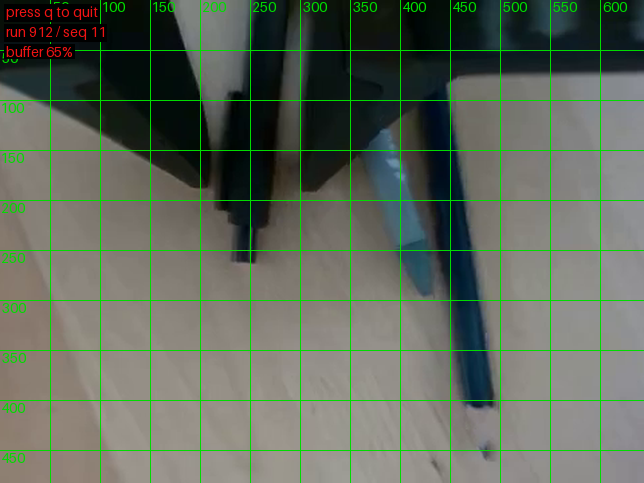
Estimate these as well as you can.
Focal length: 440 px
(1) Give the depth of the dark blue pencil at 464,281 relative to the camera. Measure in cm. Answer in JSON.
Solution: {"estimate_cm": 10.4}
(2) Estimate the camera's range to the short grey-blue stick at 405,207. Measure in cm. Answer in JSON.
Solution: {"estimate_cm": 10.5}
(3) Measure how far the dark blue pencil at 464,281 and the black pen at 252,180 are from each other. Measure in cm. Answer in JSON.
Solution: {"estimate_cm": 5.6}
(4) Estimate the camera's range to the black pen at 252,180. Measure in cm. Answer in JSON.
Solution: {"estimate_cm": 10.3}
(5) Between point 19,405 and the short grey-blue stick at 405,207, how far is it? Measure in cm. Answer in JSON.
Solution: {"estimate_cm": 10.7}
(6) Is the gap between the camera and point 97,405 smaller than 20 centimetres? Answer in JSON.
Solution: {"estimate": true}
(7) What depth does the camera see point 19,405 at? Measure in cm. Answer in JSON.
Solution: {"estimate_cm": 10.3}
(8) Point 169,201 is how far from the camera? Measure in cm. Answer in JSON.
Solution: {"estimate_cm": 10.7}
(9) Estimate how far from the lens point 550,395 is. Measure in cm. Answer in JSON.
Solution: {"estimate_cm": 10.7}
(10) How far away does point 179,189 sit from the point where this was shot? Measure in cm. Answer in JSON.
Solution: {"estimate_cm": 10.7}
